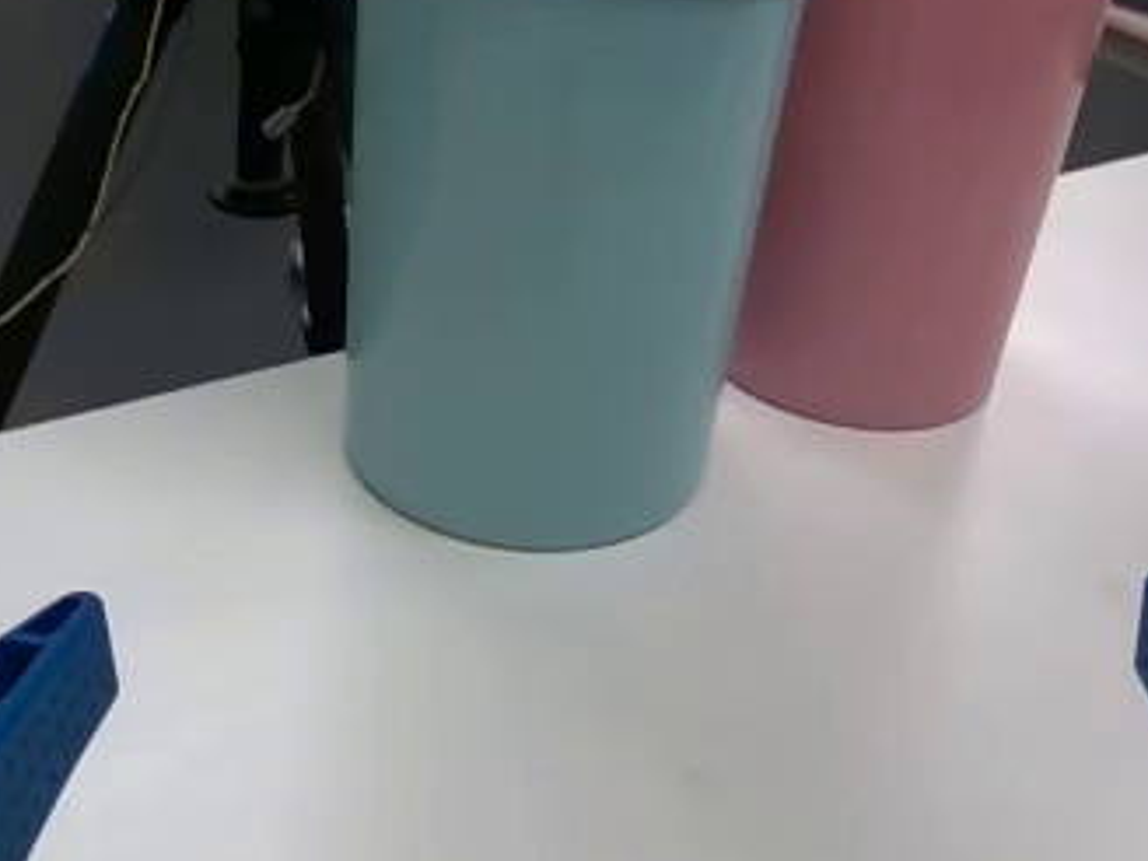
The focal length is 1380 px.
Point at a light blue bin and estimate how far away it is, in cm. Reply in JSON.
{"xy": [565, 138], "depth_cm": 43.1}
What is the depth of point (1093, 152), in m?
3.715
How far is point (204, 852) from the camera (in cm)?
37.2
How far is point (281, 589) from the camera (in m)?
0.472
